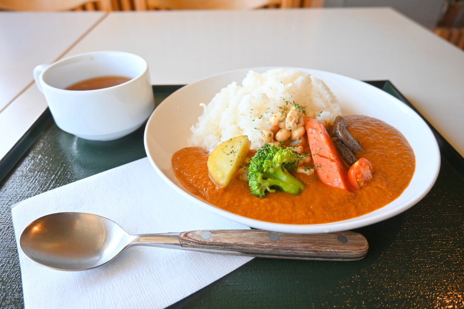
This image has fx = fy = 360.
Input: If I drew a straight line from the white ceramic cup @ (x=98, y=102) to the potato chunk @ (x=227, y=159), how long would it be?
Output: around 11 centimetres
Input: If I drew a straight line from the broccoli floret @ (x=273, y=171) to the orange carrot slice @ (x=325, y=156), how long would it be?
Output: around 5 centimetres
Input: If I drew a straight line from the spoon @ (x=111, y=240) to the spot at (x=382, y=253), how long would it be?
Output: around 17 centimetres
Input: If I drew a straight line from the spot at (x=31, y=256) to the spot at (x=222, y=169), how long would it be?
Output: around 13 centimetres
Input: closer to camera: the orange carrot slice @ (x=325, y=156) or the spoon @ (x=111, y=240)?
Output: the spoon
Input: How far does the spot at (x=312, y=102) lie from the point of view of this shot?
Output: around 33 centimetres
